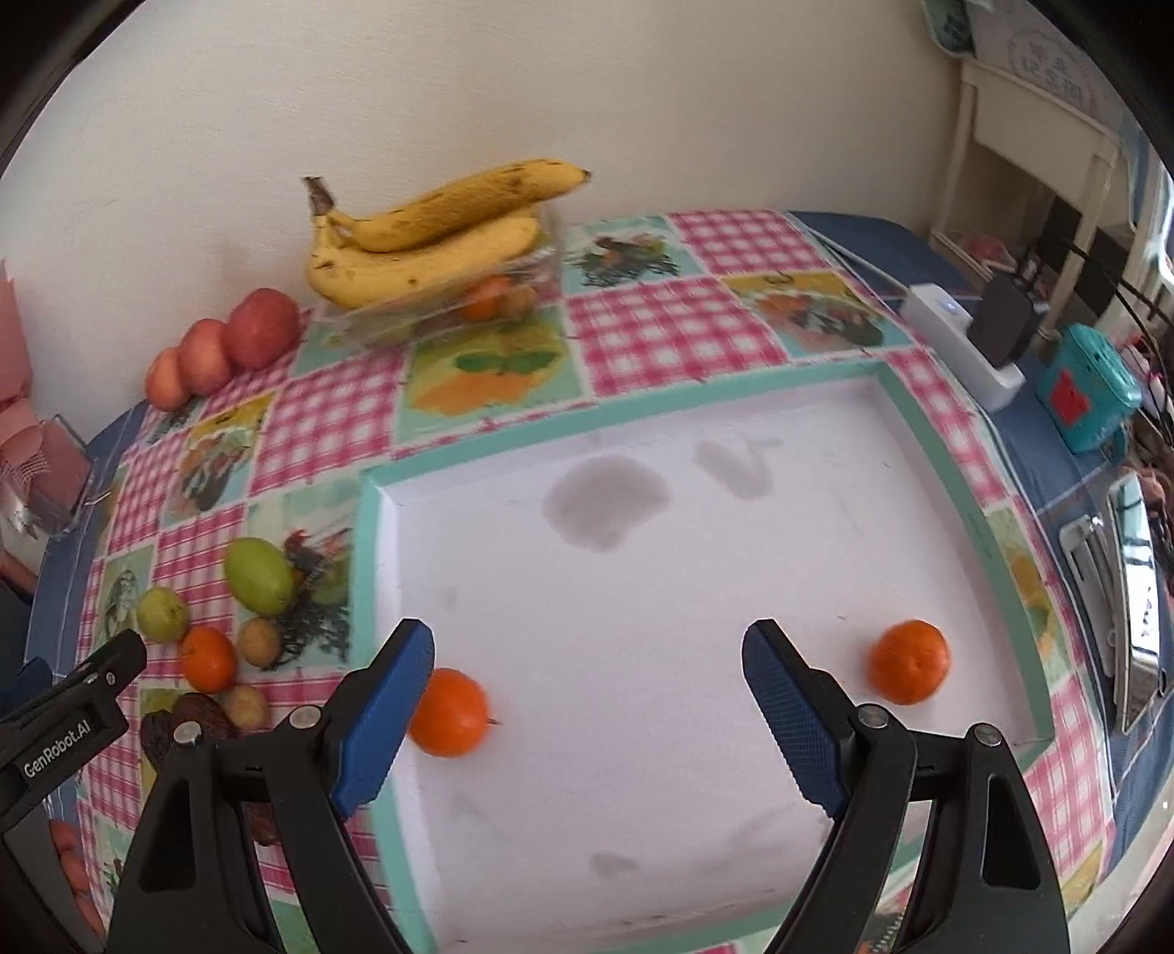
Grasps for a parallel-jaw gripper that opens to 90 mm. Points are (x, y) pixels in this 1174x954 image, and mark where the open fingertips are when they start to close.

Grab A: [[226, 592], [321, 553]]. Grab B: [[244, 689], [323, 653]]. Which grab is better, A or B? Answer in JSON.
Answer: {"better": "A", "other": "slips"}

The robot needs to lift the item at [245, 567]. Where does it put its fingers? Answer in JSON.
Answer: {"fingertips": [[235, 619], [311, 585]]}

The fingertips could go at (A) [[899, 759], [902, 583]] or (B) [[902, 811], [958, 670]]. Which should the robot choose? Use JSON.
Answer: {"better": "A", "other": "misses"}

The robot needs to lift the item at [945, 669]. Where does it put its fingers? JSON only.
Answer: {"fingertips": [[882, 608], [910, 729]]}

